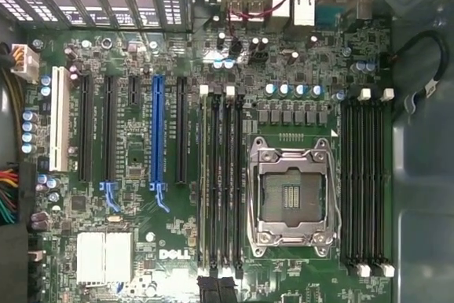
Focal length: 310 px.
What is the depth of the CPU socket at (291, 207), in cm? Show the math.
True size ≈ 8.3 cm
Endpoints: (291, 148), (292, 245)
Size in the image = √((292 − 291)² + (245 − 148)²) = 97 px
Depth = focal length × true size ÷ size in the image = 310 × 8.3 ÷ 97 = 26.5 cm
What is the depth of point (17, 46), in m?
0.24
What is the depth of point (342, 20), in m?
0.27
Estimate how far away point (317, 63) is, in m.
0.28
